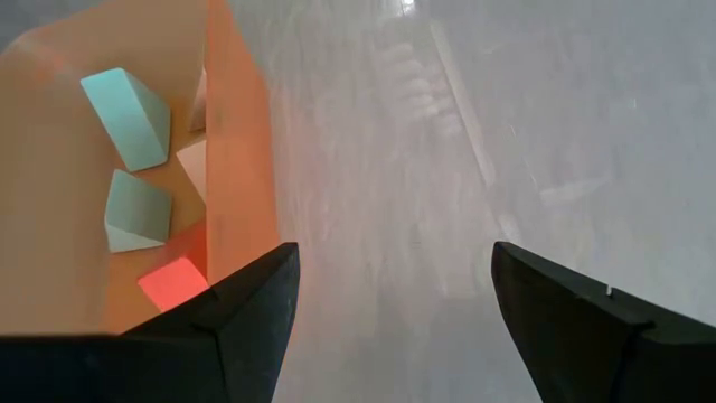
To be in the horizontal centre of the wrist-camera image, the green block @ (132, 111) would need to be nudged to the right.
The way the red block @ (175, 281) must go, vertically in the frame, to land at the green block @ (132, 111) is up.
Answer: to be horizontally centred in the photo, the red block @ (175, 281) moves right.
